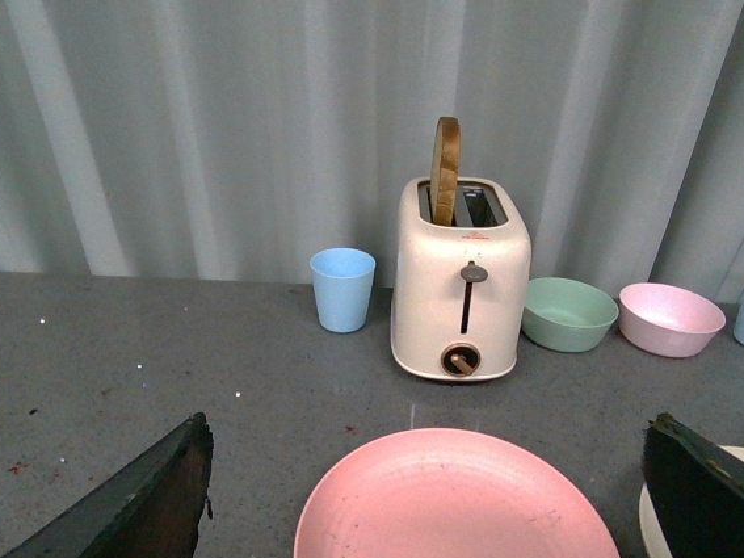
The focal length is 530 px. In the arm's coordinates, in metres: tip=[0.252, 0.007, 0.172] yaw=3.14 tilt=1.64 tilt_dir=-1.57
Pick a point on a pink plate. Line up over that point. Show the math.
Pink plate: pixel (458, 536)
Going straight down, the gripper lands: below the image
Gap right in the image: about 0.061 m
Gap up in the image: about 0.212 m
Image right, in the arm's axes = (cos(yaw), sin(yaw)) = (cos(3.14), sin(3.14)) = (-1.000, 0.002)
Image up, in the arm's axes = (-sin(yaw), cos(yaw)) = (-0.002, -1.000)
Move = gap right * image right + gap up * image up = 0.061 * (-1.000, 0.002) + 0.212 * (-0.002, -1.000) = (-0.061, -0.212) m
Target = tip + move = (0.252, 0.007) + (-0.061, -0.212) = (0.191, -0.205) m
Distance to move = sqrt((-0.061)^2 + (-0.212)^2) = 0.221 m
Lined up before the move (within 0.02 m)? 0.221 >= 0.02, so no
